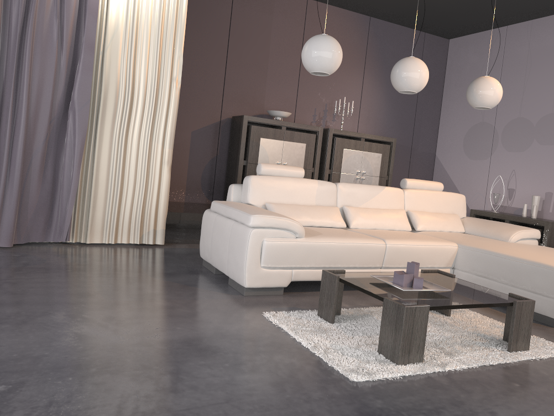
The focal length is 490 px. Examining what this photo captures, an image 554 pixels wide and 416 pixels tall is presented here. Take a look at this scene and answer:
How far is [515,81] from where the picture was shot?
6231mm

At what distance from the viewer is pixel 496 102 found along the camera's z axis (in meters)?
4.31

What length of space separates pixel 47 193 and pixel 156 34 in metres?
1.64

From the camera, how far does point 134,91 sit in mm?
4235

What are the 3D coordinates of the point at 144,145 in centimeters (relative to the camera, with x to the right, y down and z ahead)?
(-118, -55, 432)

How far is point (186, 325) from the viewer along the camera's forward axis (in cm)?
251

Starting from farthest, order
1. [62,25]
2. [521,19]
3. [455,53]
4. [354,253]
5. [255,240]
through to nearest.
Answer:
[455,53]
[521,19]
[62,25]
[354,253]
[255,240]

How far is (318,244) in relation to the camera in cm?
328

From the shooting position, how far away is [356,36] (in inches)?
257

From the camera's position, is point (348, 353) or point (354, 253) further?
point (354, 253)

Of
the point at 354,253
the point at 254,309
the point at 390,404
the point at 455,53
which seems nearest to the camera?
the point at 390,404

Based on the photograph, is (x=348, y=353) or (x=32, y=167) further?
(x=32, y=167)

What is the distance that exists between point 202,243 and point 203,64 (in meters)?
2.66

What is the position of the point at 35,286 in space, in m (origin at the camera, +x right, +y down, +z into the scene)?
(-1.41, 0.46, 2.87)

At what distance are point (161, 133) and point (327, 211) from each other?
165cm

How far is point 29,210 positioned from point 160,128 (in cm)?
126

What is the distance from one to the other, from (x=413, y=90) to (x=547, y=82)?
294 cm

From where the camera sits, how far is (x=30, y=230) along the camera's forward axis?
3936 millimetres

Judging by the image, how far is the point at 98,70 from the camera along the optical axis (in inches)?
160

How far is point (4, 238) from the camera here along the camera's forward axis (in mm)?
3750

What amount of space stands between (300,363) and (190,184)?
12.7 ft

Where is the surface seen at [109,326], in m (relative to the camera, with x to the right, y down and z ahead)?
(-0.80, 0.57, 2.37)

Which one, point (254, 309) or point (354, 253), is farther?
point (354, 253)
